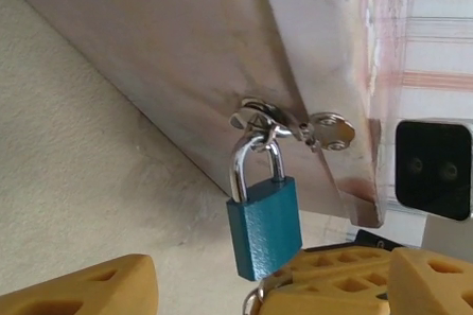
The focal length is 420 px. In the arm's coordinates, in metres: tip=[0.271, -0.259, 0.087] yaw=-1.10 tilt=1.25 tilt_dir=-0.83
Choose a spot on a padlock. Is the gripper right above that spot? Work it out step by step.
Padlock: pixel (265, 232)
Where the gripper would land: (32, 220)
Gap right in the image: about 0.025 m
Gap up in the image: about -0.005 m
Image right, in the arm's axes = (cos(yaw), sin(yaw)) = (cos(-1.10), sin(-1.10)) = (0.454, -0.891)
Image up, in the arm's axes = (-sin(yaw), cos(yaw)) = (0.891, 0.454)
Move = gap right * image right + gap up * image up = 0.025 * (0.454, -0.891) + (-0.005) * (0.891, 0.454) = (0.007, -0.025) m
Target = tip + move = (0.271, -0.259) + (0.007, -0.025) = (0.278, -0.284) m
Length of the move = sqrt(0.007^2 + (-0.025)^2) = 0.026 m
Lined up (within 0.02 m)? 0.026 >= 0.02, so no
